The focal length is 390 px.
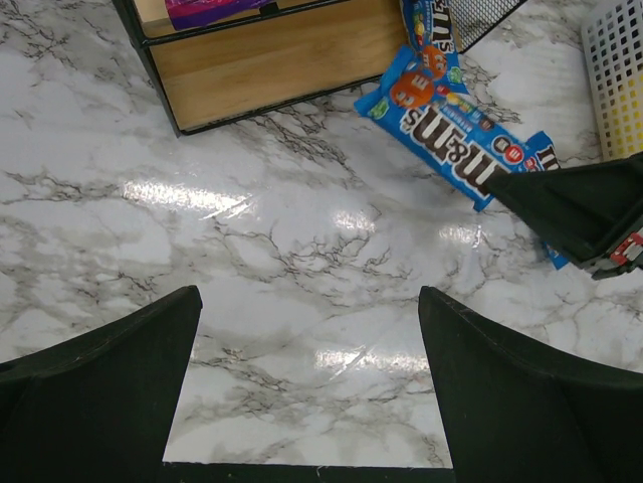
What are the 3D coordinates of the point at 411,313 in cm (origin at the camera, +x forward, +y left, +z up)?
(39.7, -8.8, -6.8)

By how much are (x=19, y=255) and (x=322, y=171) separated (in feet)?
0.87

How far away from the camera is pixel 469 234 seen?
0.41 m

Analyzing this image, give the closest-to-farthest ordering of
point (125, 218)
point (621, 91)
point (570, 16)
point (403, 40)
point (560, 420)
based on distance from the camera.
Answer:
point (560, 420)
point (125, 218)
point (403, 40)
point (621, 91)
point (570, 16)

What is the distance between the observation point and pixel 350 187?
0.38m

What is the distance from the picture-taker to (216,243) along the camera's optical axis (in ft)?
1.16

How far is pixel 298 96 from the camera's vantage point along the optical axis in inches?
14.02

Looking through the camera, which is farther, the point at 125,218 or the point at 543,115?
the point at 543,115

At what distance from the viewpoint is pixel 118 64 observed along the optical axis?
33.3cm

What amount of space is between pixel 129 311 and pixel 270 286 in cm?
12.4

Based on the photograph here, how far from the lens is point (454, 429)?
11.2 cm

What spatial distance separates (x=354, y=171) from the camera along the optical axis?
0.38 metres

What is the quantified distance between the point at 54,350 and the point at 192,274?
0.880 feet

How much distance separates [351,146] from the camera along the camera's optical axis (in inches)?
14.99

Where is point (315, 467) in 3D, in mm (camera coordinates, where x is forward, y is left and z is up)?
(377, 8, -213)

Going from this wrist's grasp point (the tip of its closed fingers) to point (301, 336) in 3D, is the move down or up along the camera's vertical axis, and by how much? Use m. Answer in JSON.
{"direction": "down", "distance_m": 0.066}

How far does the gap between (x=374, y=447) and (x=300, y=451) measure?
0.07 meters

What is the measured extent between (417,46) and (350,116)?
8.5 cm

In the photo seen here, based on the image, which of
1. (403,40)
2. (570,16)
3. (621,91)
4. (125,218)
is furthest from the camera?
(570,16)

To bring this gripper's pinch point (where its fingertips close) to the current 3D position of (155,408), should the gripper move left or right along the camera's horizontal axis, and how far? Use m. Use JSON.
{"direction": "left", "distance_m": 0.042}

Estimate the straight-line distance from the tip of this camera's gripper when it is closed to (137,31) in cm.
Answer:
15.0

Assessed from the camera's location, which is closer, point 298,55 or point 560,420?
point 560,420

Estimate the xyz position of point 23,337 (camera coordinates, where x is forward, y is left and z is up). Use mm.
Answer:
(319, 247, -75)

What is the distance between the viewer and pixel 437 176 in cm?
40.2

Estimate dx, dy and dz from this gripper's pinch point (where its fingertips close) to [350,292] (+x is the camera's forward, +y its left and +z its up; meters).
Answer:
(0.233, -0.032, -0.026)
